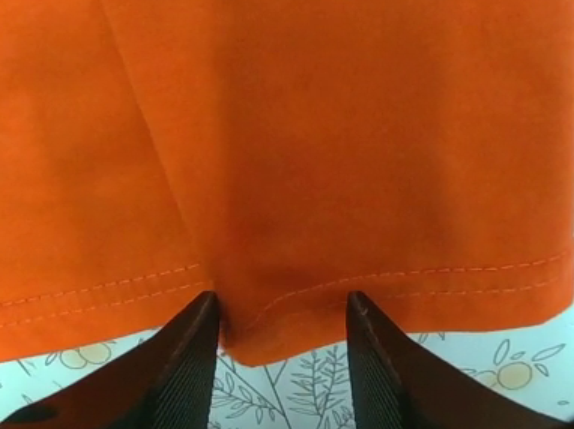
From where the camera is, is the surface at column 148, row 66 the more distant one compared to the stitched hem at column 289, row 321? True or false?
false
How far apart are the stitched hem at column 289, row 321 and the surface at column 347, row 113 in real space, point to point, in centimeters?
5.8 cm
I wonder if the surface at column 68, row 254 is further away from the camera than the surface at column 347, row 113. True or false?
true
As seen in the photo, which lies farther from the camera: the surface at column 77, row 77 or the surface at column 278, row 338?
the surface at column 278, row 338
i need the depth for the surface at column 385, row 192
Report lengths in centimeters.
13.8 cm
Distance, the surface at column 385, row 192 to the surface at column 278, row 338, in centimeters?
5.0 cm
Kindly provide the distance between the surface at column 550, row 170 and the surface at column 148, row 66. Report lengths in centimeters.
9.1 cm
